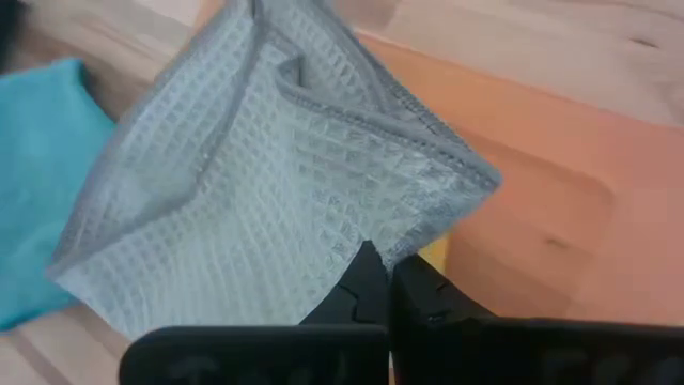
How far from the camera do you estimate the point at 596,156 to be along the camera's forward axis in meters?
0.187

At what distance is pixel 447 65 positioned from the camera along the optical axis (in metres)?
0.215

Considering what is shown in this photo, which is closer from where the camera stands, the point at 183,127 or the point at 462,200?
the point at 462,200

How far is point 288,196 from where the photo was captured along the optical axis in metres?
0.158

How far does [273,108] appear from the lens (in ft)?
0.553

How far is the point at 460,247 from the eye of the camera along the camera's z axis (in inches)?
8.04

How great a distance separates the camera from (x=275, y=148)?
0.167 meters

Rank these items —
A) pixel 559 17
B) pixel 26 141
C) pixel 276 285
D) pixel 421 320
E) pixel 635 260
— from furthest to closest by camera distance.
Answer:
pixel 26 141 → pixel 559 17 → pixel 635 260 → pixel 276 285 → pixel 421 320

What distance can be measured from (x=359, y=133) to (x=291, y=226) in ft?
0.196

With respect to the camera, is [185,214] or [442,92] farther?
[442,92]

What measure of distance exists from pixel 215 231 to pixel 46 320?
24.7cm

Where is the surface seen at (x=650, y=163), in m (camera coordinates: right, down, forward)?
(0.161, -0.016, 0.180)

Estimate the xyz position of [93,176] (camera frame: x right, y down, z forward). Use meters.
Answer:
(-0.130, -0.009, 0.178)

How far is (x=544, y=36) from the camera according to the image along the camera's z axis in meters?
0.200

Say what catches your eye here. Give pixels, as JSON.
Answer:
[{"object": "yellow towel", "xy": [434, 255]}]

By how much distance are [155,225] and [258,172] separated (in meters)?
0.064

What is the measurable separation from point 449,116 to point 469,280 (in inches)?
3.91

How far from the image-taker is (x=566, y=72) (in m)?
0.195
